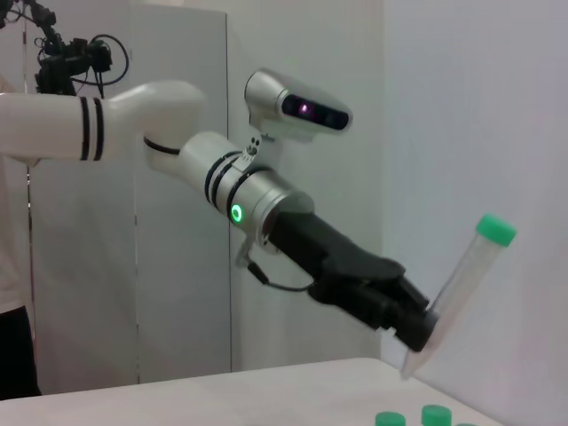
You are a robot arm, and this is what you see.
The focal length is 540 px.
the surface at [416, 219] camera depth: 87.6 centimeters
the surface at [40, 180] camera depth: 167.4 centimeters
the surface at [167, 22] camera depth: 166.6 centimeters
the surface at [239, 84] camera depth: 167.1 centimeters
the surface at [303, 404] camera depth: 77.9 centimeters
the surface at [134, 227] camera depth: 177.9 centimeters
